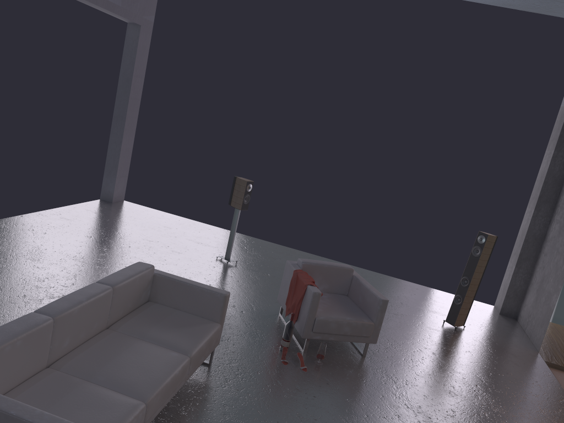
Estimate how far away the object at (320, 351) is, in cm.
519.6
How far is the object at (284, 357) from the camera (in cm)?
510.5
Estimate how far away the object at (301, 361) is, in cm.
506.1
